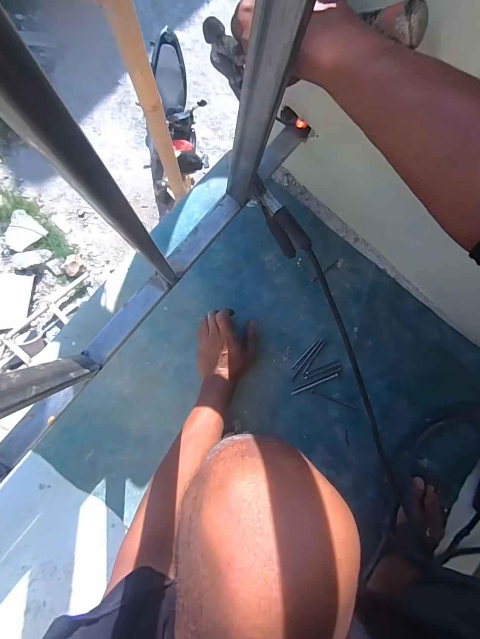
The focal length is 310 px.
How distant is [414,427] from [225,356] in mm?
419

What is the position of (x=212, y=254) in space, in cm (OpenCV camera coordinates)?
(-4.9, -12.2, 56.1)

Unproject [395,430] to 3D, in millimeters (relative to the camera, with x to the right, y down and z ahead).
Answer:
(311, 218, 612)

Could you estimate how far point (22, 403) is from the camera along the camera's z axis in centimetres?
25.6

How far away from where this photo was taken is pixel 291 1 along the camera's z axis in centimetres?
15.5

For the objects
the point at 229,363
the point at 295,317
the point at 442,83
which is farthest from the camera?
the point at 295,317

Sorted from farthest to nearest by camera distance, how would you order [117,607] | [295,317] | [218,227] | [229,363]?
1. [295,317]
2. [229,363]
3. [218,227]
4. [117,607]

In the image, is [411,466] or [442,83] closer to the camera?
[442,83]

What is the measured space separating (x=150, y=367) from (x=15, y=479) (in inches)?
10.63

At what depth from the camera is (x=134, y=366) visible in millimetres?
566

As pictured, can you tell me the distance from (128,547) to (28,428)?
21.3 cm

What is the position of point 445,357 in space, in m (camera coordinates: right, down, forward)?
(0.428, 0.078, 0.621)

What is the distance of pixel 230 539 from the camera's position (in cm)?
18.4

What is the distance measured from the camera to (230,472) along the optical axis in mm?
209

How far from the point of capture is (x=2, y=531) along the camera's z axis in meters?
0.547

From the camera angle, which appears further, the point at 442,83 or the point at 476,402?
the point at 476,402

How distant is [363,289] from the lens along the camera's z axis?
0.600 meters

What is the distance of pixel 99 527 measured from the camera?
0.554m

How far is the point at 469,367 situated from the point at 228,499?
0.636m

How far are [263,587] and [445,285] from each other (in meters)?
0.616

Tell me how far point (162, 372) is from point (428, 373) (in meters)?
0.531

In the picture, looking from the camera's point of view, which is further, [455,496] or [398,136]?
[455,496]

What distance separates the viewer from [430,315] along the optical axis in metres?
0.616
